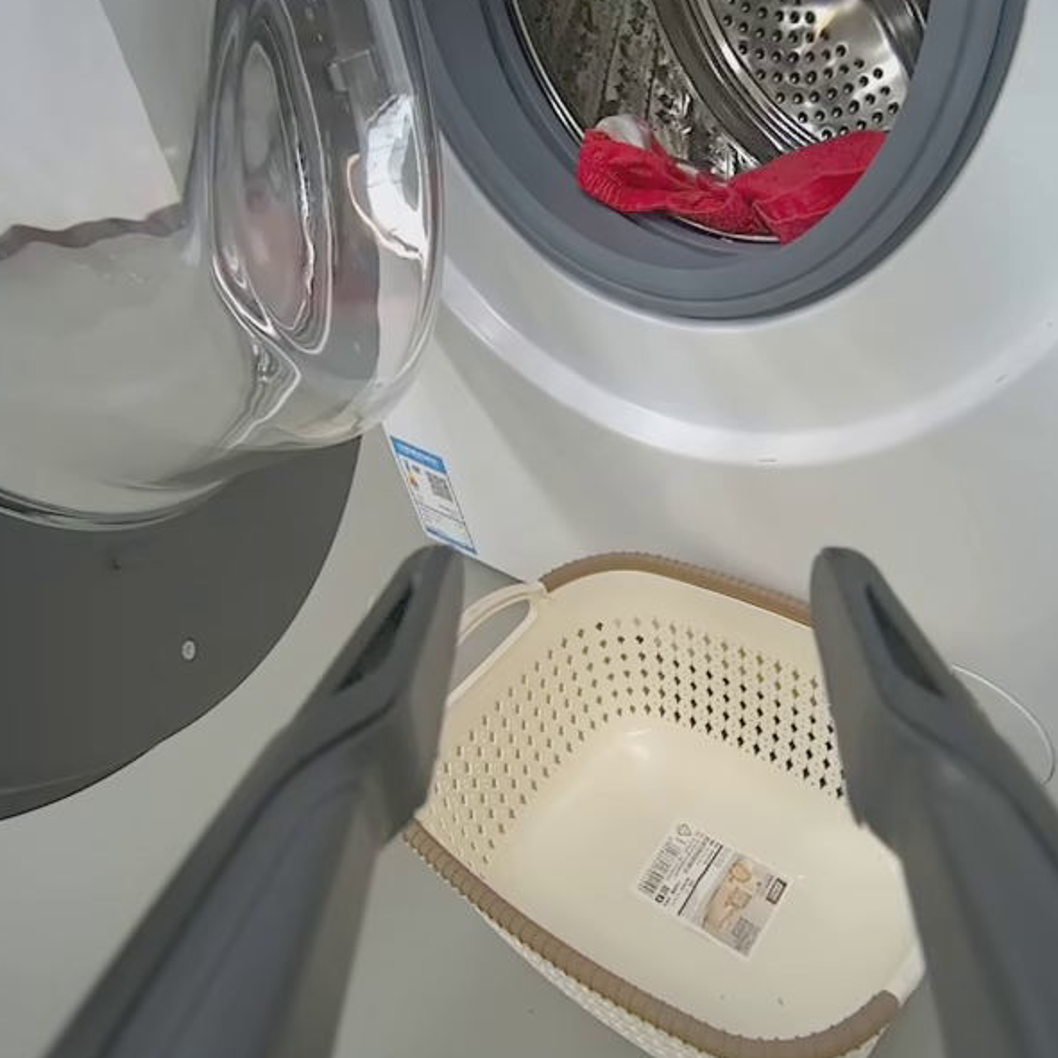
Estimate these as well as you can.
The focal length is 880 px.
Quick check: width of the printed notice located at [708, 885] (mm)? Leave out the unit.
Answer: 54
